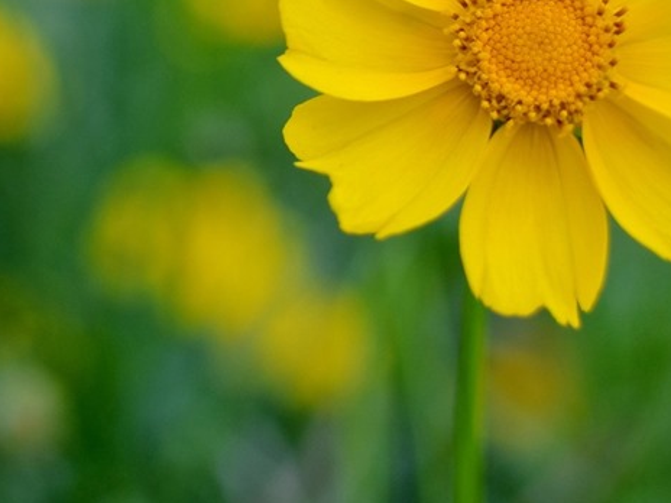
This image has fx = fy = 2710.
Width across the yellow petal @ [392, 155], please.
-> 1.3 centimetres
dist the yellow petal @ [392, 155] to the flower disc floret @ [535, 44]?
-> 2.0 centimetres
How far into the scene is the flower disc floret @ [535, 44], counting from the camera?
(a) 27.6 centimetres
(b) 42.6 centimetres
-> a
Can you tell how far the yellow petal @ [392, 155] is from the camera?
(a) 27.1 centimetres
(b) 13.0 centimetres
(c) 6.2 centimetres
(d) 3.0 centimetres
-> a
